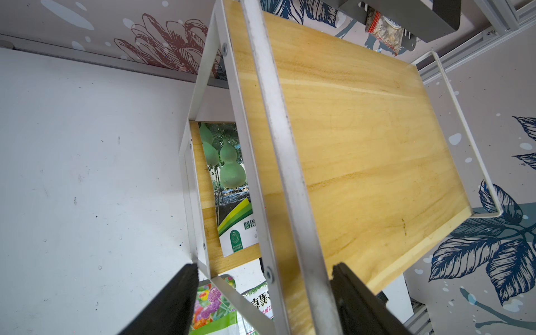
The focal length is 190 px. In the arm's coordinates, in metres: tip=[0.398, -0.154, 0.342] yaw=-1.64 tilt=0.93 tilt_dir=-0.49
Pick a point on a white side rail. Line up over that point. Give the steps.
White side rail: at (278, 145)
Spot straight below the gripper: (264, 270)
Error right in the image ≈ -0.009 m, after correcting for the viewing angle (in raw pixels, the point is right of the landing spot)
Error up in the image ≈ 0.051 m
Image right, in the arm's axes = (cos(yaw), sin(yaw)) = (cos(-1.64), sin(-1.64)) = (-0.069, -0.998)
Image up, in the arm's axes = (-sin(yaw), cos(yaw)) = (0.998, -0.069)
Move = error right × image right + error up × image up = -0.009 × (-0.069, -0.998) + 0.051 × (0.998, -0.069) = (0.052, 0.005) m
Goal = tip + move = (0.398, -0.154) + (0.052, 0.005) = (0.450, -0.149) m
Length of the move = √(0.052² + 0.005²) = 0.052 m
Lined up before the move (within 0.02 m)? 0.052 ≥ 0.02, so no
